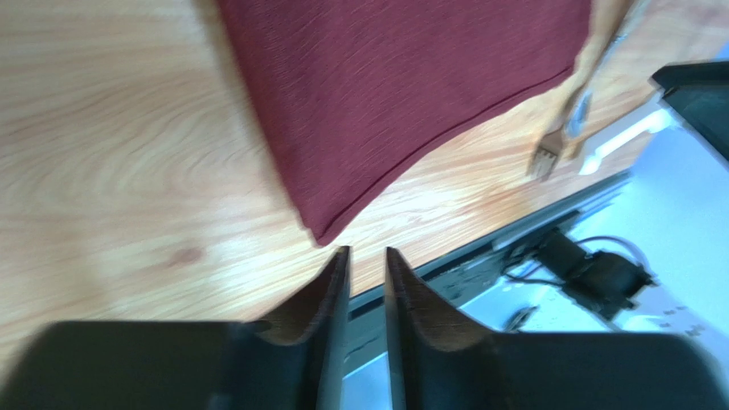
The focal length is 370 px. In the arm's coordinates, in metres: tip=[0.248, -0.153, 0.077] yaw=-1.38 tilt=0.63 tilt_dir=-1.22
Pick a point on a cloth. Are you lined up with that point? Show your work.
Cloth: at (378, 74)
Going straight down, the gripper lands at: (289, 166)
Error right in the picture ~ 0.057 m
Error up in the picture ~ 0.034 m
Picture right, in the arm's axes = (cos(yaw), sin(yaw)) = (cos(-1.38), sin(-1.38)) = (0.190, -0.982)
Picture up, in the arm's axes = (-sin(yaw), cos(yaw)) = (0.982, 0.190)
Move = error right * picture right + error up * picture up = 0.057 * (0.190, -0.982) + 0.034 * (0.982, 0.190) = (0.044, -0.050) m
New position = tip + move = (0.248, -0.153) + (0.044, -0.050) = (0.292, -0.203) m
Distance to move = sqrt(0.044**2 + (-0.050)**2) = 0.067 m
Lined up (within 0.02 m)? 0.067 >= 0.02, so no
